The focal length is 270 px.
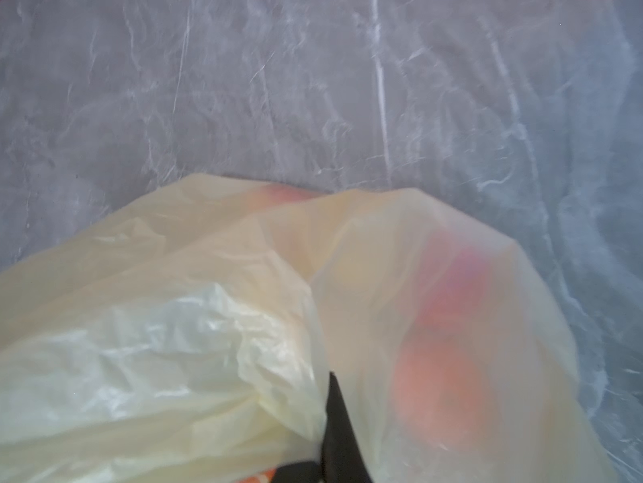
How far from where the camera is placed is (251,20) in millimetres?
293

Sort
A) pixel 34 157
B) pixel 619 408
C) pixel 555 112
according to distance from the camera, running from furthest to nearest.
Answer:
pixel 34 157 > pixel 555 112 > pixel 619 408

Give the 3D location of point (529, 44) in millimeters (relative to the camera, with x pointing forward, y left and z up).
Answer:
(268, -211, 187)

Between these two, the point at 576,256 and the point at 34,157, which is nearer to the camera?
the point at 576,256

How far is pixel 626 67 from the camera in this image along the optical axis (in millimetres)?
259

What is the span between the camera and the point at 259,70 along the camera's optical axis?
28.4 centimetres

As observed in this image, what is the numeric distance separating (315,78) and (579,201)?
27.5 centimetres

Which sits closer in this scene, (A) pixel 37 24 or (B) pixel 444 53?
(B) pixel 444 53

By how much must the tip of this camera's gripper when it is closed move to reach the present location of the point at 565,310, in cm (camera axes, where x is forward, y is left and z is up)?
(13.9, -21.1, -0.7)

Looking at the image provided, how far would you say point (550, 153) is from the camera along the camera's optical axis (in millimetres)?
253

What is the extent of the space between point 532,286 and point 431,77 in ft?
0.683

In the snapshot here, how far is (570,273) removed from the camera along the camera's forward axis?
23.9 centimetres

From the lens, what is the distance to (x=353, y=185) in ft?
0.859

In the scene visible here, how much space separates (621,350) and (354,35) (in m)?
0.366

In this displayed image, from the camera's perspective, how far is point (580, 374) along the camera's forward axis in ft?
0.749

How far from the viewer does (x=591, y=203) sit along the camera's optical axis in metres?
0.245

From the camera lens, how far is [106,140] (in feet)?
0.941

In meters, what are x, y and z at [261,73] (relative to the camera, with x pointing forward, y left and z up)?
(0.284, 0.064, 0.167)

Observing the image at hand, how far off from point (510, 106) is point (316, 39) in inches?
8.20

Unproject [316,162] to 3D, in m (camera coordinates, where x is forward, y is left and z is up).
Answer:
(0.267, 0.005, 0.074)

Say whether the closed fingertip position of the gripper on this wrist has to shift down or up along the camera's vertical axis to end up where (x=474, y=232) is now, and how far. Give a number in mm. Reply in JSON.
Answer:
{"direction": "up", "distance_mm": 56}

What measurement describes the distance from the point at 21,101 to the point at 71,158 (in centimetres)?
9.8

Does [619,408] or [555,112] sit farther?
[555,112]

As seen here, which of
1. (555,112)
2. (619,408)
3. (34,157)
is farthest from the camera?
(34,157)

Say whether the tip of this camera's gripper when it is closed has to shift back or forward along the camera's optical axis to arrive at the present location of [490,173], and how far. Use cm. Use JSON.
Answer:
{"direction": "forward", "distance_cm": 15.9}

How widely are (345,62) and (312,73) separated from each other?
0.118 feet

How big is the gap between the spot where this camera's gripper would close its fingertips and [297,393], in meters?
0.055
